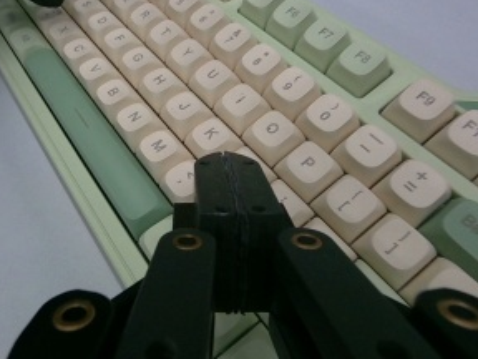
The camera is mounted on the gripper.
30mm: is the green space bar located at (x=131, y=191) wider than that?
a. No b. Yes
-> a. No
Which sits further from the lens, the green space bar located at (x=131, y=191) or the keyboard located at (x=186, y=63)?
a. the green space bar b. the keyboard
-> b. the keyboard
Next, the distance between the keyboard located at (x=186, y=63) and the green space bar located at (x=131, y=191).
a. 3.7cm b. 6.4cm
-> b. 6.4cm
